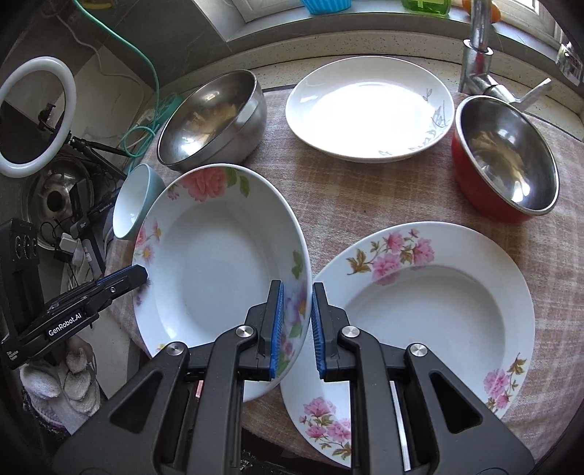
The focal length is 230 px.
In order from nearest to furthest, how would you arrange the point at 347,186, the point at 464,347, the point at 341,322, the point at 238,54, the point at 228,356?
the point at 228,356
the point at 341,322
the point at 464,347
the point at 347,186
the point at 238,54

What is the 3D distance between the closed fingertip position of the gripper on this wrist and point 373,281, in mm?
59

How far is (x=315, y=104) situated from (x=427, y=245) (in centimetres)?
20.2

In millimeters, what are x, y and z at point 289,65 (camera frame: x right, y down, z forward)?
(-9, -325, 355)

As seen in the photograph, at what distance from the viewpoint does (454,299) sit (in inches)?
4.97

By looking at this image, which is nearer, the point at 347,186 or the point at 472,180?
the point at 472,180

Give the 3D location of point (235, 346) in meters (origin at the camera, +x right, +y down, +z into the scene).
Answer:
(-0.020, 0.040, 0.070)

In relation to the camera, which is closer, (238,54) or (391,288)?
(391,288)

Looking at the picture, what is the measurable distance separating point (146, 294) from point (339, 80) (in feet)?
1.063

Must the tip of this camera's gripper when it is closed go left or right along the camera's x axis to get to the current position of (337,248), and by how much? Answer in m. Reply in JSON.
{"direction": "right", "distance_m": 0.035}

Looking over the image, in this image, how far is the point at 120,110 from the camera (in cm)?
44.5

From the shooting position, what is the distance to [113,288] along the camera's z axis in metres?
0.138

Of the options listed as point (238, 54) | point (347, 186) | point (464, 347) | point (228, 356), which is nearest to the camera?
point (228, 356)

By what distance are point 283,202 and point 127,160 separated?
0.599 metres

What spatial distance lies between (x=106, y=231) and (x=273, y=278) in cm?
50.8

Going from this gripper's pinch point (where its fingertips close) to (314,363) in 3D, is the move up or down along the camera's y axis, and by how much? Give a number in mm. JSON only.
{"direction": "down", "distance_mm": 60}

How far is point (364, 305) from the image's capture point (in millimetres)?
152

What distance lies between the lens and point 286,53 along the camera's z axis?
1.125 ft

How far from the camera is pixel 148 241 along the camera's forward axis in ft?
0.592

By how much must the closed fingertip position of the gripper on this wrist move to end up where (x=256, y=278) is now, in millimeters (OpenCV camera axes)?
(-27, -4, 24)

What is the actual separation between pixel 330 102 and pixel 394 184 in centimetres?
13.6

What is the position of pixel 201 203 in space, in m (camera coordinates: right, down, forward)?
(-0.075, -0.023, 0.173)

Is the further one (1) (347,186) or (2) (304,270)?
(1) (347,186)

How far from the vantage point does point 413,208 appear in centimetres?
17.0

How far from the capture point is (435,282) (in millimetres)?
136

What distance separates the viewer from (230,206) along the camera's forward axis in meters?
0.164

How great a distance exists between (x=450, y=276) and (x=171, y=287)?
0.231 metres
